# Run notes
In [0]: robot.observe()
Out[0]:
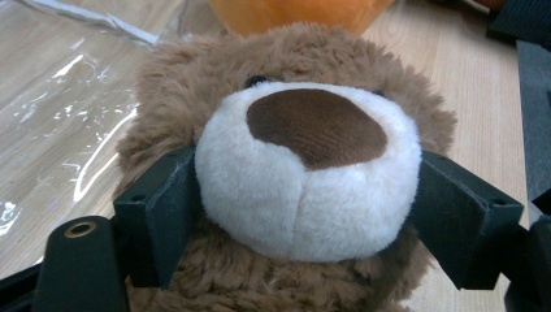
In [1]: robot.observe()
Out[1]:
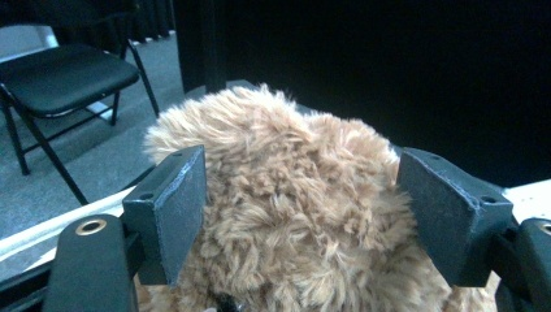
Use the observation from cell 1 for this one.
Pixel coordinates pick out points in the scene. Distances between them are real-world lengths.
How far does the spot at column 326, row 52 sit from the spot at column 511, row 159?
0.867 m.

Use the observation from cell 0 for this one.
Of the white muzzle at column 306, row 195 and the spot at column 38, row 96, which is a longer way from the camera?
The spot at column 38, row 96.

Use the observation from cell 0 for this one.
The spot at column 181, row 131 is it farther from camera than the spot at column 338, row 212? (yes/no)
Yes.

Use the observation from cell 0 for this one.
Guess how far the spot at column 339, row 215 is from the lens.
0.070 m.

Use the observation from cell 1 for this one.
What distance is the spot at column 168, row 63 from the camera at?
1.950 m.

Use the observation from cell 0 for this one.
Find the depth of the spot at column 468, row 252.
0.067 m.

